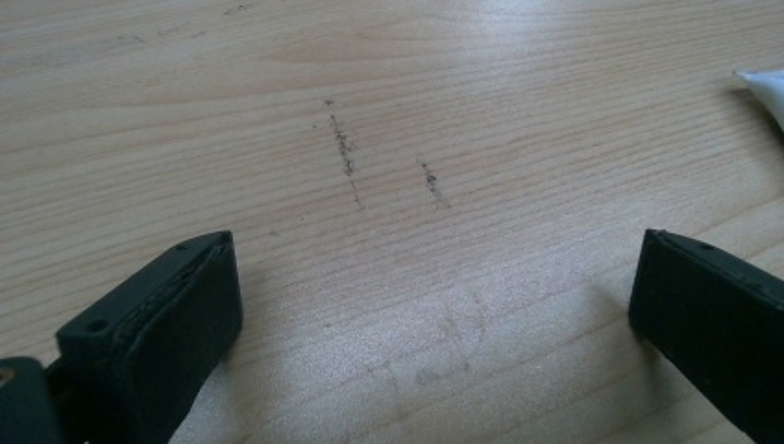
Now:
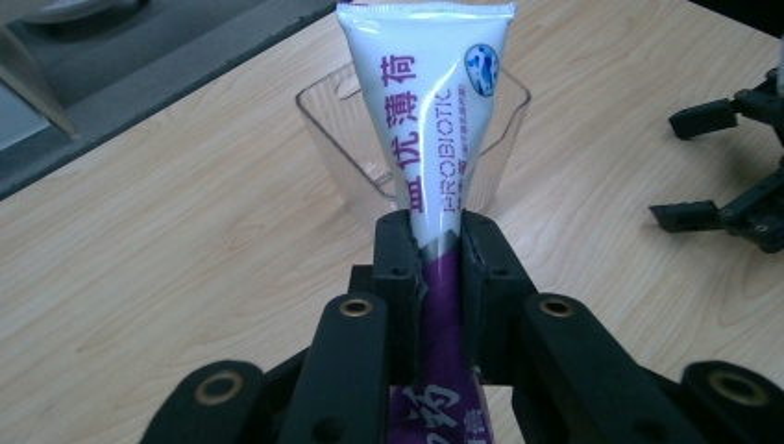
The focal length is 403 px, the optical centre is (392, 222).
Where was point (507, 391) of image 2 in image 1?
out of view
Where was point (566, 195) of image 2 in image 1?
out of view
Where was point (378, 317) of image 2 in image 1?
on the gripper
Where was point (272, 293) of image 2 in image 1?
out of view
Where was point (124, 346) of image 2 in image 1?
out of view
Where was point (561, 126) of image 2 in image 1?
out of view
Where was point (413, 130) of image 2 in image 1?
out of view
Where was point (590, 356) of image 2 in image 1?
on the gripper
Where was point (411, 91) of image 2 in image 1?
out of view
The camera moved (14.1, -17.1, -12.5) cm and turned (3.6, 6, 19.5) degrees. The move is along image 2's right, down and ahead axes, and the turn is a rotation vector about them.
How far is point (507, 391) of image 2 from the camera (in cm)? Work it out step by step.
Match in image 1: out of view, so can't triangulate
Depth by eye ≈ 25.3 cm
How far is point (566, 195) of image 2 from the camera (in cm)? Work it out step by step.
Match in image 1: out of view, so can't triangulate
Depth by eye ≈ 31.9 cm
